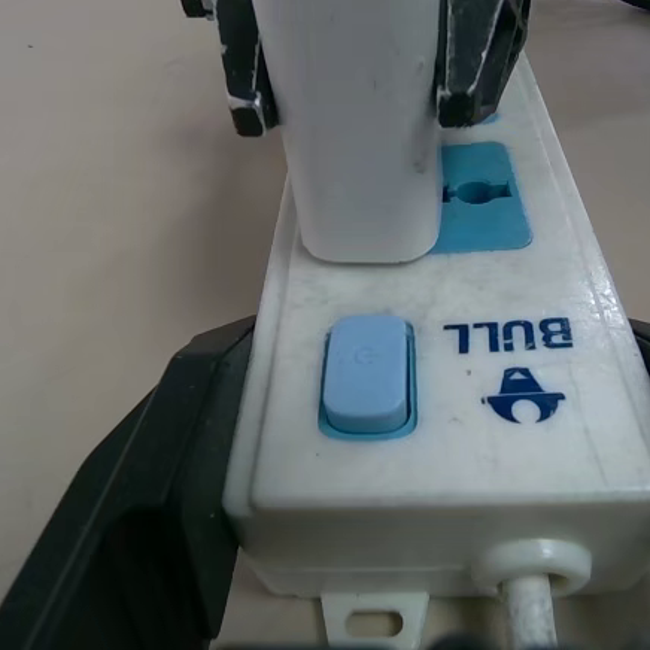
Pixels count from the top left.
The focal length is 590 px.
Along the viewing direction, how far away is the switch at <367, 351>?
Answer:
8.4 cm
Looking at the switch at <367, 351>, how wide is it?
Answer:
1.2 cm
